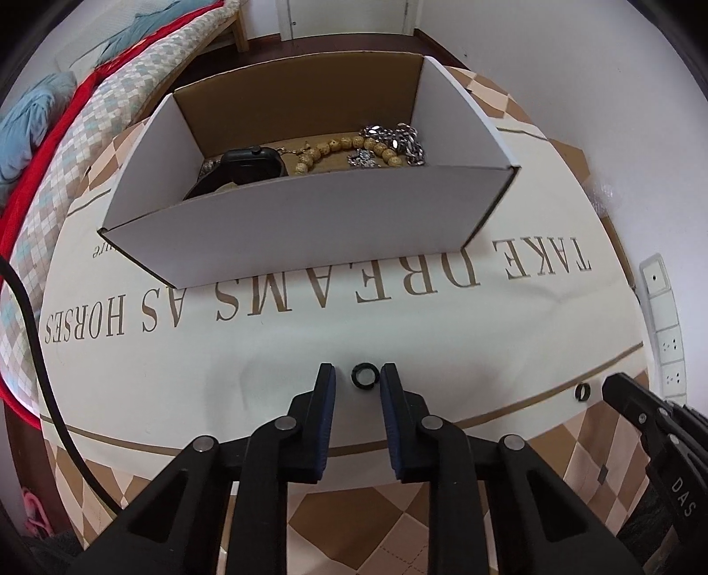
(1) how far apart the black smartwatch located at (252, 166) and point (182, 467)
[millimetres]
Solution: ~154 millimetres.
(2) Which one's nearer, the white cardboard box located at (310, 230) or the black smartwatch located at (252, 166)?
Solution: The white cardboard box.
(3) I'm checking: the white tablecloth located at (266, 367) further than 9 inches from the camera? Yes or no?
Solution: No.
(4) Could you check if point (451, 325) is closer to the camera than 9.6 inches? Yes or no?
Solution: Yes.
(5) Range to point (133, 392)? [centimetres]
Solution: ~12.0 centimetres.
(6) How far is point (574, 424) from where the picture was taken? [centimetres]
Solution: ~11.8 centimetres.
